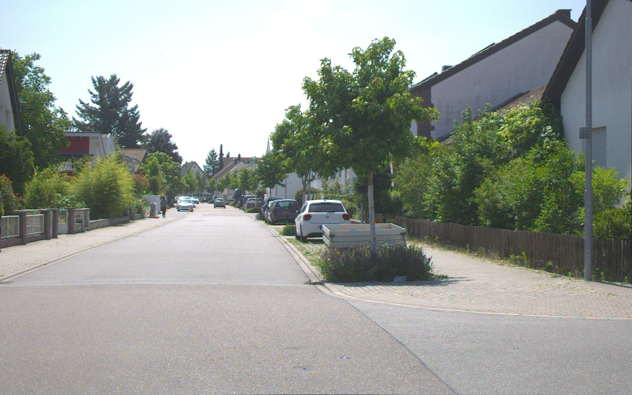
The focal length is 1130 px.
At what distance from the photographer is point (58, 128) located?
67.4 meters

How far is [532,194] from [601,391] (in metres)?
17.4

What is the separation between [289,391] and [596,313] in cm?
790

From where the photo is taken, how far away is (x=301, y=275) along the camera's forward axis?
24.2 metres

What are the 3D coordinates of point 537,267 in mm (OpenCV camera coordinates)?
(4661, 1532, 23508)

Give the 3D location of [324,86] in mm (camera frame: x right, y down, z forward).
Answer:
(198, -2087, 22166)

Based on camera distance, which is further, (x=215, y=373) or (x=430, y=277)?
(x=430, y=277)

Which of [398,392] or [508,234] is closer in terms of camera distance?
[398,392]

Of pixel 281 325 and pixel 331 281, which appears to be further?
pixel 331 281

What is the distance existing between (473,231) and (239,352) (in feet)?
63.2

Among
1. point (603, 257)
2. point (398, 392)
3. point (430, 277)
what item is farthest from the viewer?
point (430, 277)

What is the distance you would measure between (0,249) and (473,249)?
12566 mm

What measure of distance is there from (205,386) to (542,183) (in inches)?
719

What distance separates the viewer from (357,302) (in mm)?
17668

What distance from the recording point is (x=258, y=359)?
10579 millimetres

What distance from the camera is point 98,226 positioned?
5013cm

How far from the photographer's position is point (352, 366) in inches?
405

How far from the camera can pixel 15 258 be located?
29.3m

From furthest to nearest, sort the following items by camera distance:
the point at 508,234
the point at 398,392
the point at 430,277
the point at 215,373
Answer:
1. the point at 508,234
2. the point at 430,277
3. the point at 215,373
4. the point at 398,392

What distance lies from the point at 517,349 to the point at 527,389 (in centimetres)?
244

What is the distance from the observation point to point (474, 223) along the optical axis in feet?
106

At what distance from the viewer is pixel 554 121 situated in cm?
3107

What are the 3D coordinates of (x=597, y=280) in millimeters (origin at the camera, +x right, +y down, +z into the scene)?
(4936, 1513, 19622)
